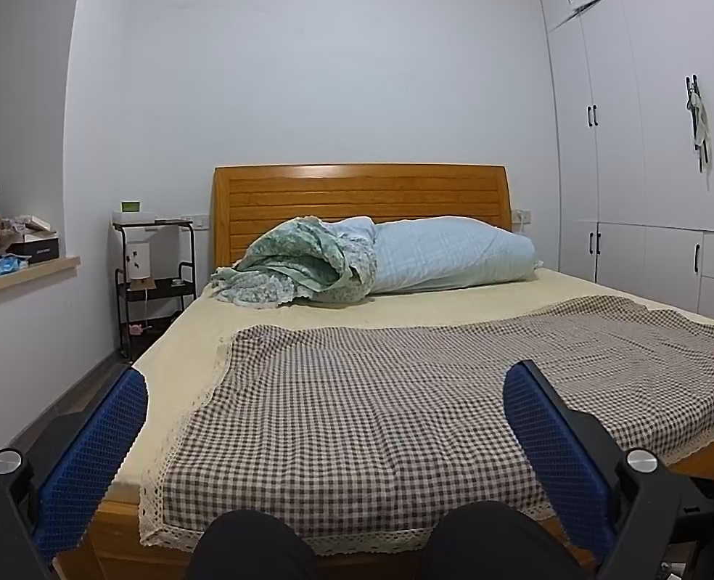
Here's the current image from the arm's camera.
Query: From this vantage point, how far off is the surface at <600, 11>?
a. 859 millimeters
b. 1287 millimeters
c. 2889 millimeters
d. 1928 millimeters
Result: d.
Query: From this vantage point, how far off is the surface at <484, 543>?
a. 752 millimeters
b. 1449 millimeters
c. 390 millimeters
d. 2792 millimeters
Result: c.
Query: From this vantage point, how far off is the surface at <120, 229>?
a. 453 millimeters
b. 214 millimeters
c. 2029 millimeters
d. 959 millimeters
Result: c.
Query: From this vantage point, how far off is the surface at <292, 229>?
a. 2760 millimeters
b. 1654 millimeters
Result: b.
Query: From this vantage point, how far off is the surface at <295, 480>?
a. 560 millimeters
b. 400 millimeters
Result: a.
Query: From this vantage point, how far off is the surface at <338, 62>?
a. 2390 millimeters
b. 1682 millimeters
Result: a.
